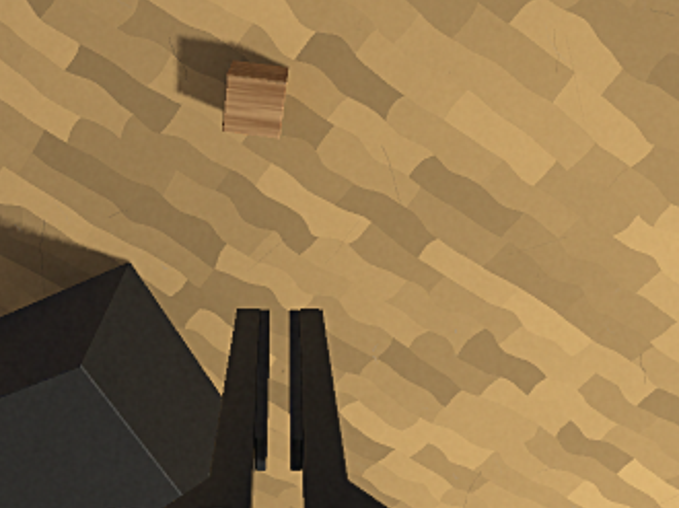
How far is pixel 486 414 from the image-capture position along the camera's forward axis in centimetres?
45.2

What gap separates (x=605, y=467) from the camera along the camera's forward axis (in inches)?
18.85

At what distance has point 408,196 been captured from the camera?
1.208 ft

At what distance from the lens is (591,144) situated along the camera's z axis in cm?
35.7

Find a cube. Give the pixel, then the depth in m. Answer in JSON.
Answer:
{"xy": [254, 99], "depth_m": 0.307}

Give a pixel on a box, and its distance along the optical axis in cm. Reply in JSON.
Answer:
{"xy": [50, 430], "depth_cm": 32.2}

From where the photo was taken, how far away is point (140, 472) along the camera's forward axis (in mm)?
338

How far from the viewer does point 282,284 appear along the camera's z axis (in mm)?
395

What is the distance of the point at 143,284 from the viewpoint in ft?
1.271

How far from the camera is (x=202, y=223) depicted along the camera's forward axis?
0.372 m
